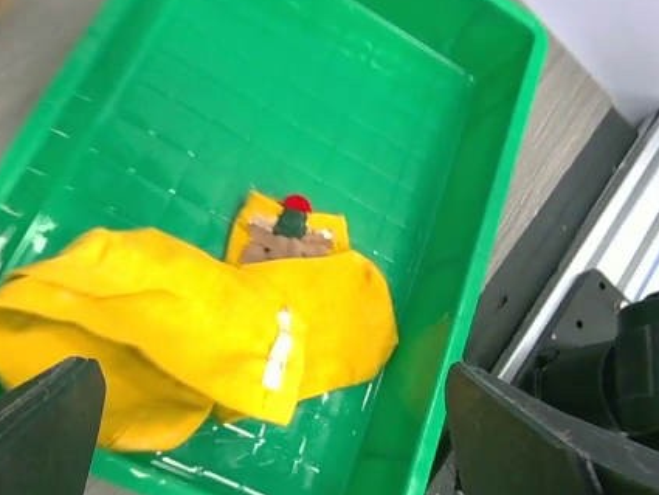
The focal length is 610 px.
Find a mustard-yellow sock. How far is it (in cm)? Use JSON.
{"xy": [177, 331], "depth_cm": 27.7}
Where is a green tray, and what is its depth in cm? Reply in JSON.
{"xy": [413, 20], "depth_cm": 43.0}
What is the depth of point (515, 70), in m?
0.41
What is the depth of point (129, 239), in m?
0.29
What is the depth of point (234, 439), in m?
0.33
